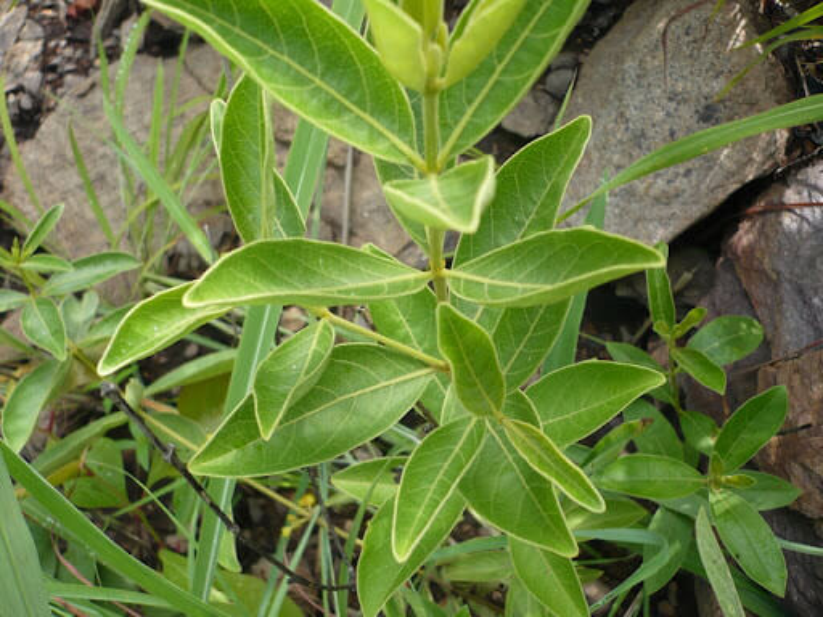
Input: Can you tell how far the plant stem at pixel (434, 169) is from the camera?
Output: That's 28.2 cm.
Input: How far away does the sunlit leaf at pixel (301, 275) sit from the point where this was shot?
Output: Its depth is about 28.5 cm.
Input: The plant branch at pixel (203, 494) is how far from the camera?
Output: About 38.1 cm from the camera.
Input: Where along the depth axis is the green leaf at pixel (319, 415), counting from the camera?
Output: Roughly 32.9 cm from the viewpoint.
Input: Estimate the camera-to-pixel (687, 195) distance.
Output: Close to 51.5 cm.
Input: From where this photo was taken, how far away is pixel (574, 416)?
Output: Pixel (574, 416) sits about 35.6 cm away.
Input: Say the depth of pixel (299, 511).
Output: It's roughly 51.1 cm from the lens.
